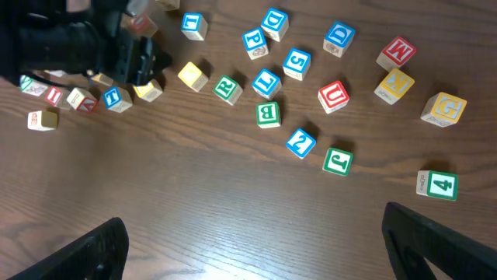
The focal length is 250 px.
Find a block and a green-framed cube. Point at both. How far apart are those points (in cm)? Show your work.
Block: at (444, 108), depth ≈ 29.8 cm
Green-framed cube: at (337, 163), depth ≈ 31.9 cm
Gap across the image ≈ 13.9 cm
Depth gap = 31.9 − 29.8 = 2.1 cm
Total distance = √(gap across the image² + depth gap²) = √(13.9² + 2.1²) = 14.1 cm
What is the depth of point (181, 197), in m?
0.396
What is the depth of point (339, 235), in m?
0.336
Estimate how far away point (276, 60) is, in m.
0.387
